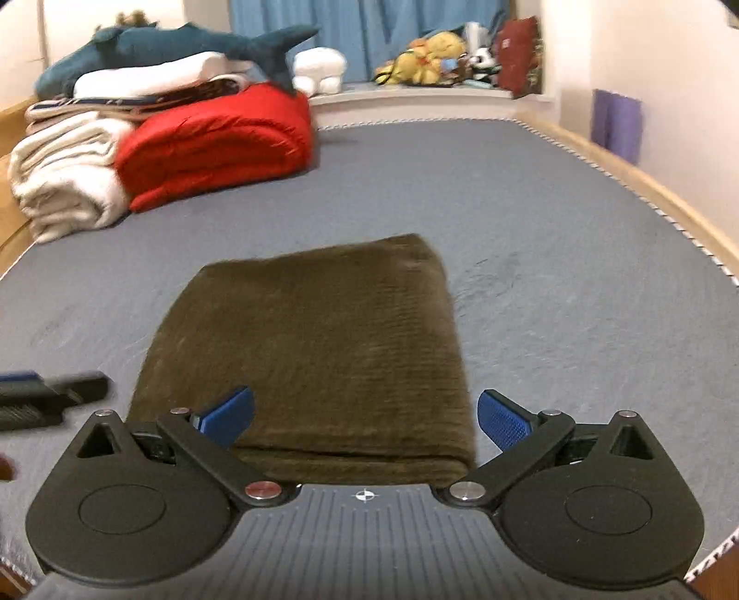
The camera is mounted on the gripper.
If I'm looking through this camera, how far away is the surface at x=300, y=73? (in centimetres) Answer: 123.4
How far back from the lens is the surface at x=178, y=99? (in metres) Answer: 0.815
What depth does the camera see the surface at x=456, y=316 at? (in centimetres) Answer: 43.4
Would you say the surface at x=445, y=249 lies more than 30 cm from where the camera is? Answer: yes
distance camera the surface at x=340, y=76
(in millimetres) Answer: 1273
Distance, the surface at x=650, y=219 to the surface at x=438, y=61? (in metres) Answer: 1.196
